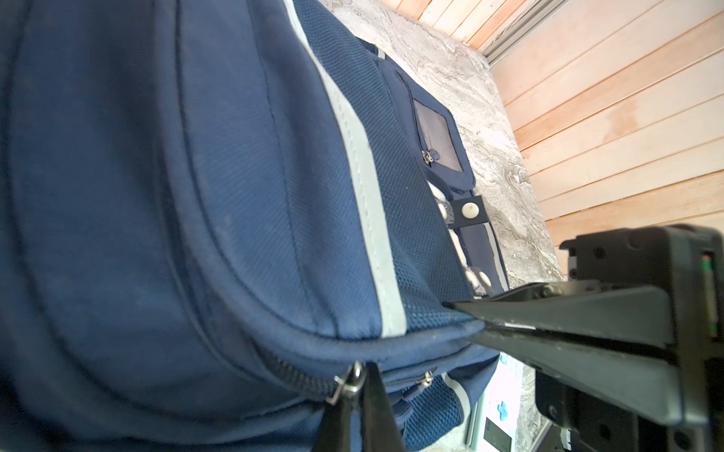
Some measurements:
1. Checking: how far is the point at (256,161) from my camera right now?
Roughly 74 millimeters.
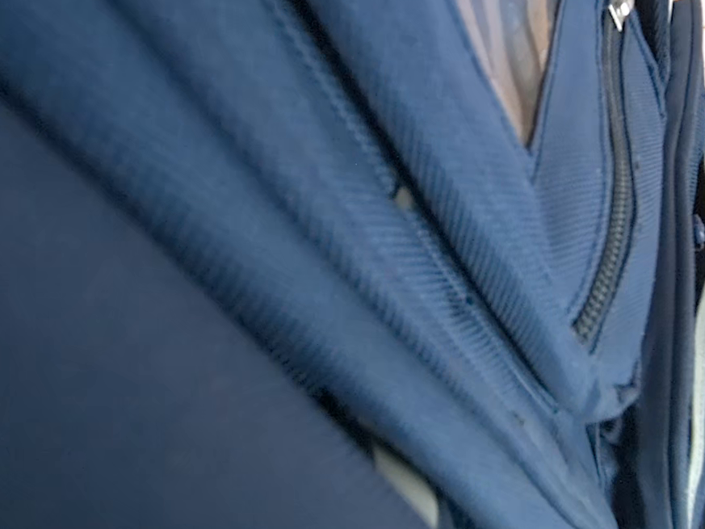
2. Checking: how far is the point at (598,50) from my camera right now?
Roughly 123 millimeters.
